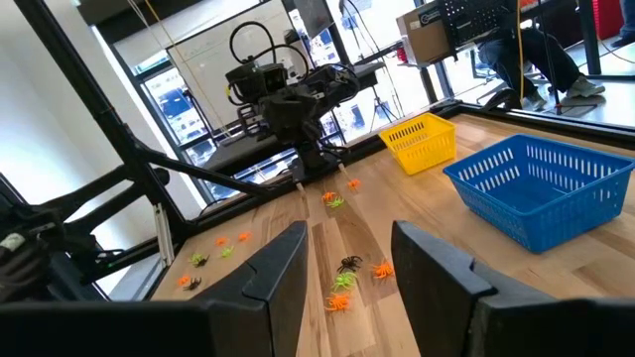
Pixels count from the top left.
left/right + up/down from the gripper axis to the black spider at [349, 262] 0.022 metres right, then 0.193 metres down
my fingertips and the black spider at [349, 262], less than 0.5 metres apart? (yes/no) yes
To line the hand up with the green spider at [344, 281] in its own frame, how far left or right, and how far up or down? 0.014 metres right, then 0.197 metres down
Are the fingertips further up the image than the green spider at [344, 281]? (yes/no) yes
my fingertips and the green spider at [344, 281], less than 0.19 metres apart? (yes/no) no
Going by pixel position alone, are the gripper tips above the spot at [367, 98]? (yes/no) no
